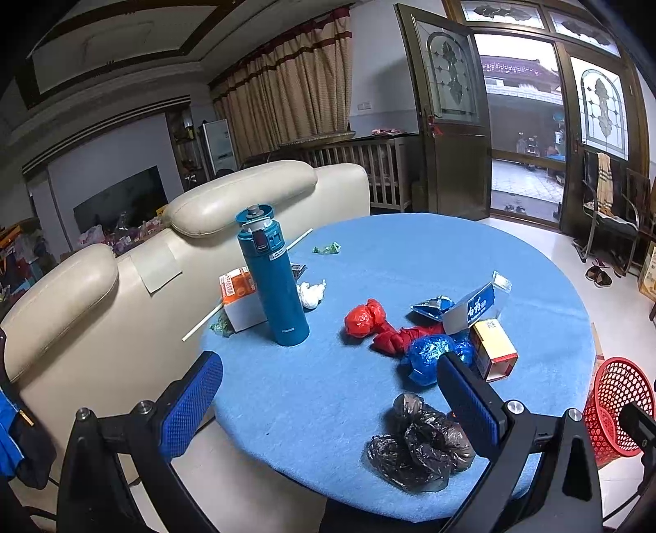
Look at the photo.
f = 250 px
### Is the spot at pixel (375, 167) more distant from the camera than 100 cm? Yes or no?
Yes

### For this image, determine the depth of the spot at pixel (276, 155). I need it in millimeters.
3164

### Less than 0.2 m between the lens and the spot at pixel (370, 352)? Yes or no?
No

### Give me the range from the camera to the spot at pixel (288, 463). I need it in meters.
0.247

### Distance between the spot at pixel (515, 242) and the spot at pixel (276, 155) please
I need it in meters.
3.308

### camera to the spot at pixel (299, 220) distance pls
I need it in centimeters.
85.6

